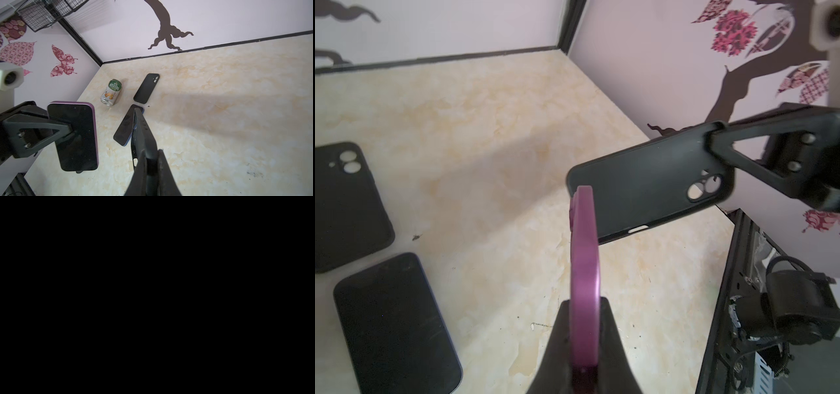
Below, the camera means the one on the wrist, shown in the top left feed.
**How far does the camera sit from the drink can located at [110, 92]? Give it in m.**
0.505 m

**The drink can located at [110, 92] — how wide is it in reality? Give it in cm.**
5.9 cm

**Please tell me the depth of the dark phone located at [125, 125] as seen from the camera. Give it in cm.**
42.6 cm

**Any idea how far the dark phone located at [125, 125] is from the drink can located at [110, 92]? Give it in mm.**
166 mm

